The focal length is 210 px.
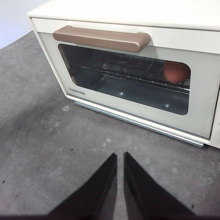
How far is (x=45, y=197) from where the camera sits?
1.055 ft

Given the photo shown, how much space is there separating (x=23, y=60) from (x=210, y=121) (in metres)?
0.61

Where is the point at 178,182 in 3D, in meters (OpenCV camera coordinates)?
(0.098, 0.104, 0.294)

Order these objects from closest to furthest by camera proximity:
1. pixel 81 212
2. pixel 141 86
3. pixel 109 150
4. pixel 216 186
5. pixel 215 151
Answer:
pixel 81 212 < pixel 216 186 < pixel 215 151 < pixel 109 150 < pixel 141 86

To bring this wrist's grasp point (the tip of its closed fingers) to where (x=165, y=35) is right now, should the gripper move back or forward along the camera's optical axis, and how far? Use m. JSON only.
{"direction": "forward", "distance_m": 0.097}

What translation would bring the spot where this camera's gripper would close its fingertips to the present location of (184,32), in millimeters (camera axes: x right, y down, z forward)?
(68, -108, 82)

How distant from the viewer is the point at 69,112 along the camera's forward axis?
1.484ft

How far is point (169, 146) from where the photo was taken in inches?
13.33

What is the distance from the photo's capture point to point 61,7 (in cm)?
31.5

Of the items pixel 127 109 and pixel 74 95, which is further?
pixel 74 95

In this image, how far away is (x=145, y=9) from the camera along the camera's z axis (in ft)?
0.80

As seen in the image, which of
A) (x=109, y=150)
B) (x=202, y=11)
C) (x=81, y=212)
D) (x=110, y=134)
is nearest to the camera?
(x=81, y=212)

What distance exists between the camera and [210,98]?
244 mm

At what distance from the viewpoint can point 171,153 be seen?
32.9 centimetres

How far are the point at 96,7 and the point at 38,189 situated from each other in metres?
0.29

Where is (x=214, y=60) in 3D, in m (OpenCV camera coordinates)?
(0.107, -0.051, 0.209)

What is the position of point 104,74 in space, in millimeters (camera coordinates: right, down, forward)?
(-13, -84, 483)

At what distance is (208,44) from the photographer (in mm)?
200

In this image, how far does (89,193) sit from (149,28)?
0.645 ft

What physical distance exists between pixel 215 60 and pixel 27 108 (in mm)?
414

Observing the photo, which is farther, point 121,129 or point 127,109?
point 121,129

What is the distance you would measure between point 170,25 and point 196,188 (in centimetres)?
21.7

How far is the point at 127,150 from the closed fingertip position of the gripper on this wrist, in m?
0.23

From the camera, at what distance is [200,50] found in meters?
0.21

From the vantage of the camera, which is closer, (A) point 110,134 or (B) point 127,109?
(B) point 127,109

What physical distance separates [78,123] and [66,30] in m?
0.20

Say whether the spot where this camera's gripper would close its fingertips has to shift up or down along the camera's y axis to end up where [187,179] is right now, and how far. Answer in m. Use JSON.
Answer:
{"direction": "down", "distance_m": 0.070}
